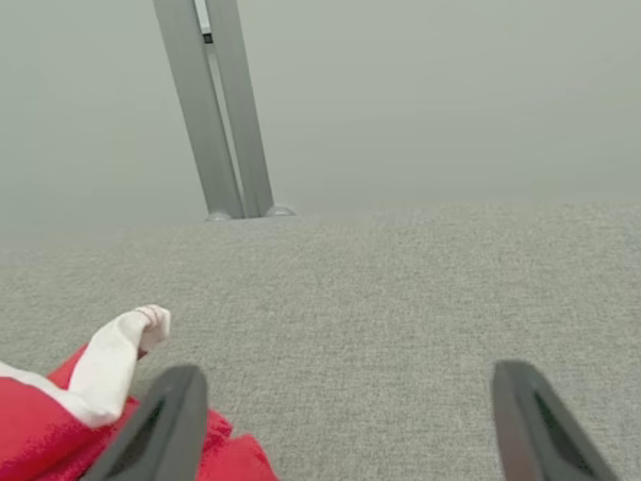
### i need the depth for the spot at (x=420, y=387)
Approximately 27.6 centimeters

### I'd like to know which is nearer the camera: the spot at (x=501, y=97) or the spot at (x=2, y=257).
The spot at (x=2, y=257)

### Length of the straight line joining the spot at (x=622, y=94) and the spot at (x=340, y=244)?
Approximately 42.9 centimeters

### Estimate the real-world distance between the spot at (x=384, y=87) and the spot at (x=251, y=206).
Approximately 19.7 centimeters

